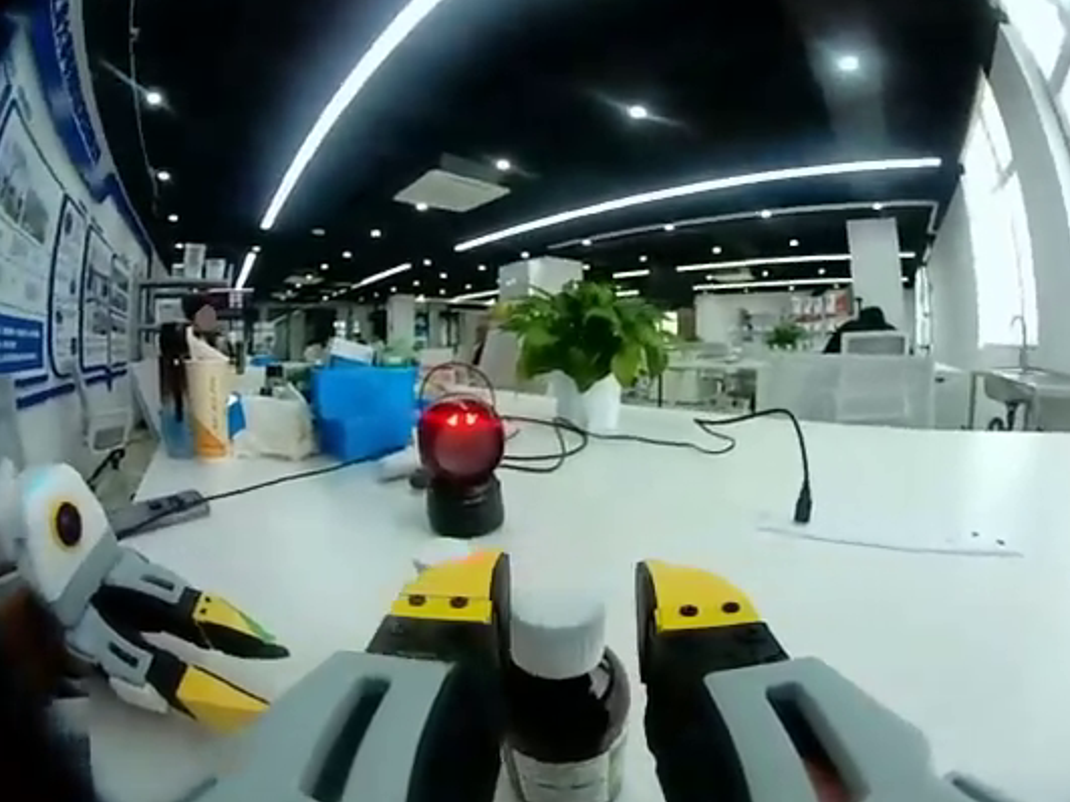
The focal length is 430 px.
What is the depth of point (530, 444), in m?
0.781
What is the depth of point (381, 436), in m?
0.606
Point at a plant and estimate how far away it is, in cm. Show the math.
Location: (589, 333)
Edges: (522, 344), (660, 326)
Size in pixels = √((660 - 522)² + (344 - 326)²) = 139 px
Physical size ≈ 27.6 cm
Depth = focal length · physical size / size in pixels = 430 · 27.6 / 139 = 85.4 cm
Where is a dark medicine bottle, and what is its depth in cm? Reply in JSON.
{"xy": [565, 684], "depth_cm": 9.5}
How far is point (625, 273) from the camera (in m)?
5.404
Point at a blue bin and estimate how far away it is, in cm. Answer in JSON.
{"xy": [363, 404], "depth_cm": 58.8}
